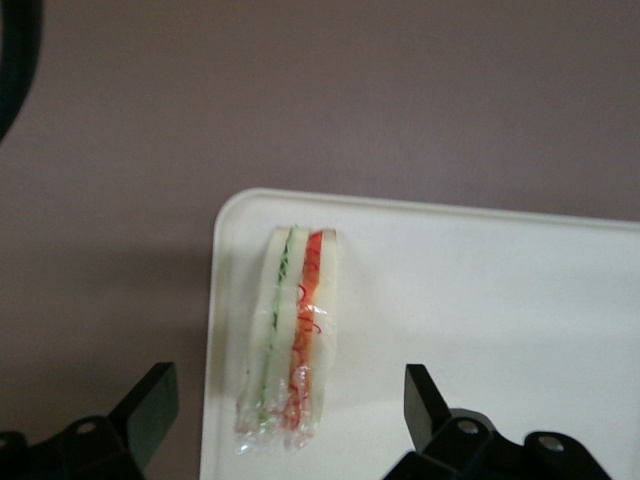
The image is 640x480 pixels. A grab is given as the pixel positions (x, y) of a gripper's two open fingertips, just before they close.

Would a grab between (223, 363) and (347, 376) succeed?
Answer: Yes

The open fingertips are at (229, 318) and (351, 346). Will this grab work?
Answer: Yes

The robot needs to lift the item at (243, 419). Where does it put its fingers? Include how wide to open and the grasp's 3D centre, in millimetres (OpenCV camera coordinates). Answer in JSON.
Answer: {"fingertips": [[238, 349], [335, 366]], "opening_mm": 67, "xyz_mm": [-24, 77, 264]}

